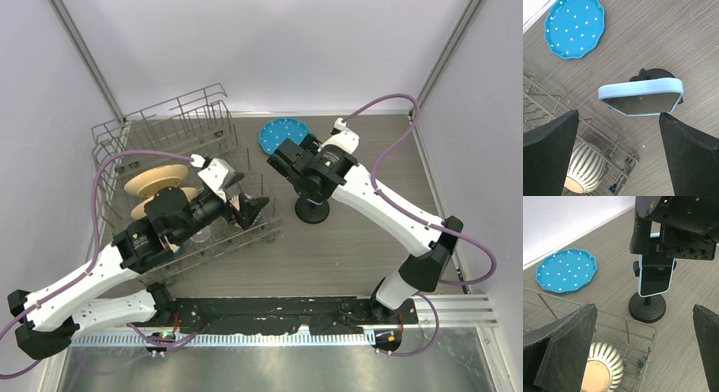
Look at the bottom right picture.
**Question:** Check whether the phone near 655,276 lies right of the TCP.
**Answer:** yes

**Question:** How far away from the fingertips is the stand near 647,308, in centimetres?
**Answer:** roughly 38.6 centimetres

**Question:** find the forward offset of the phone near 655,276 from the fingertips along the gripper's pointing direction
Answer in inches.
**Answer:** roughly 7.3 inches

